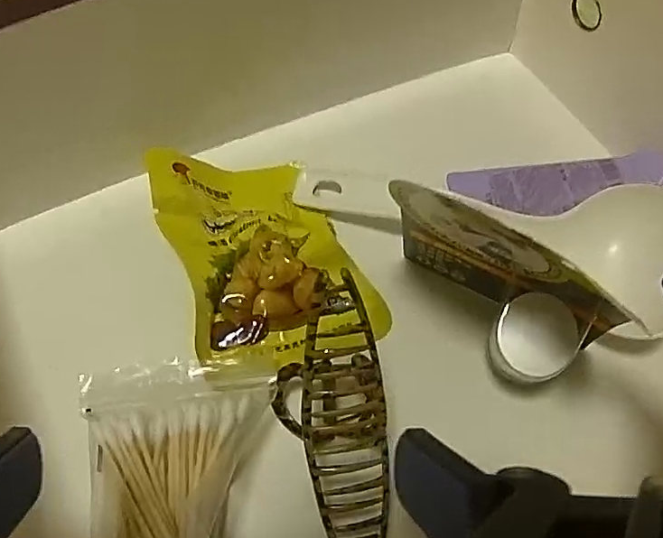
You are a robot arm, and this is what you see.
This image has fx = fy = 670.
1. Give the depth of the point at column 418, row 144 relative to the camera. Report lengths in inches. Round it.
Roughly 13 inches.
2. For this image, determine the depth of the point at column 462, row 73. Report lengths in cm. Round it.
Roughly 37 centimetres.
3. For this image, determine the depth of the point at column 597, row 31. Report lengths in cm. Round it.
Roughly 31 centimetres.
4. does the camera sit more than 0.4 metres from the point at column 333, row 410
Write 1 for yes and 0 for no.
0
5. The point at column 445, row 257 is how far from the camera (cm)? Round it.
Roughly 26 centimetres.
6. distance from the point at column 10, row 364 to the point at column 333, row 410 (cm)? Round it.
Roughly 13 centimetres.
